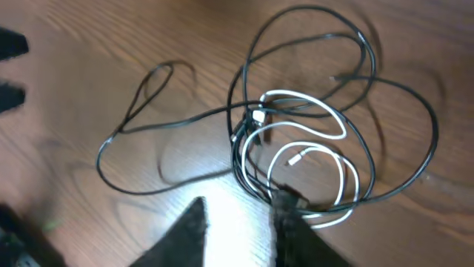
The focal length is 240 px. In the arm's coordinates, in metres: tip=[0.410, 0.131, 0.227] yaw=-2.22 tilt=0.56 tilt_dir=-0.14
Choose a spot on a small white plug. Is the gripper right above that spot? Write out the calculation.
Small white plug: pixel (258, 116)
Spot straight below the gripper: (286, 169)
Offset right in the image ≈ -0.037 m
Offset up in the image ≈ 0.071 m
Image right, in the arm's axes = (cos(yaw), sin(yaw)) = (cos(-2.22), sin(-2.22)) = (-0.605, -0.797)
Image up, in the arm's axes = (-sin(yaw), cos(yaw)) = (0.797, -0.605)
Move = offset right * image right + offset up * image up = -0.037 * (-0.605, -0.797) + 0.071 * (0.797, -0.605) = (0.079, -0.013) m
New position = tip + move = (0.410, 0.131) + (0.079, -0.013) = (0.489, 0.118) m
Length of the move = sqrt(0.079^2 + (-0.013)^2) = 0.080 m
Lined up (within 0.02 m)? 0.080 >= 0.02, so no
